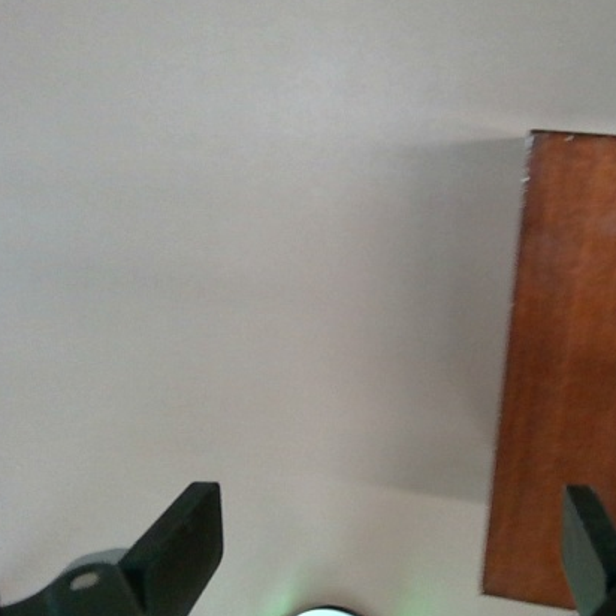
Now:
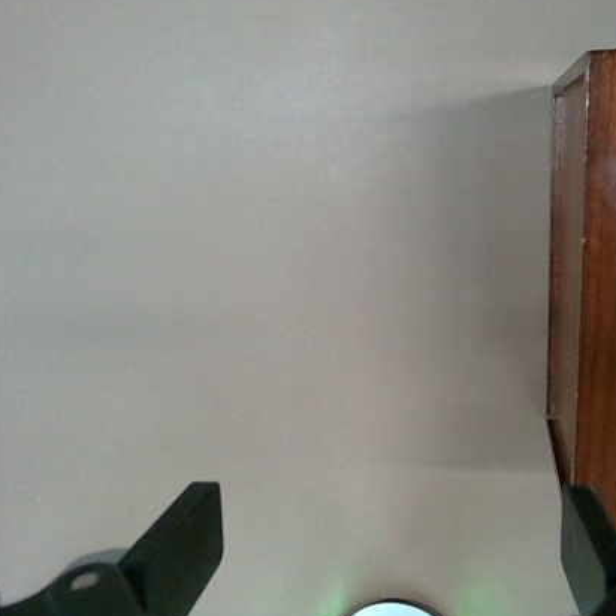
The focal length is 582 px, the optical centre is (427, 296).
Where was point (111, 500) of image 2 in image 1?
[83, 476]
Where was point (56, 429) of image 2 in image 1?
[39, 404]
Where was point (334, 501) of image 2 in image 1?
[288, 506]
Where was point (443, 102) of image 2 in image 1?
[425, 142]
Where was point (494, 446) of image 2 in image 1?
[444, 474]
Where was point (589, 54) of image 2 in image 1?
[532, 132]
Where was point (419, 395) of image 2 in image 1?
[377, 416]
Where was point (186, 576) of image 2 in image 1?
on the gripper
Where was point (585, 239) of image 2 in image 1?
[514, 304]
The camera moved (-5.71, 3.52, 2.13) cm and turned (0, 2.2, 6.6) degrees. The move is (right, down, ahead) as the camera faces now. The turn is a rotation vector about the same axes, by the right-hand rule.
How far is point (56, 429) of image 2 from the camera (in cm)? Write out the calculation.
In image 1: (39, 404)
Lens distortion: small
Corrected for the turn = (39, 404) rotated by (0, -2.2, -6.6) degrees = (21, 453)
Shift in x = 21 - 56 = -35 px
Pixels from centre = 21 - 427 = -406 px
Depth = (focal length * move right - pixels from centre * move ahead) / shift = (582 * (-5.71) - (-406) * 2.13) / (-35) = (-3323.22 - (-864.78)) / (-35) = -2458.44 / (-35) = 70.2 cm
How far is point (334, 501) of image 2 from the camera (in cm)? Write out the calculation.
In image 1: (288, 506)
Lens distortion: small
Corrected for the turn = (288, 506) rotated by (0, -2.2, -6.6) degrees = (290, 524)
Shift in x = 290 - 334 = -44 px
Pixels from centre = 290 - 427 = -137 px
Depth = (focal length * move right - pixels from centre * move ahead) / shift = (582 * (-5.71) - (-137) * 2.13) / (-44) = (-3323.22 - (-291.81)) / (-44) = -3031.41 / (-44) = 68.9 cm
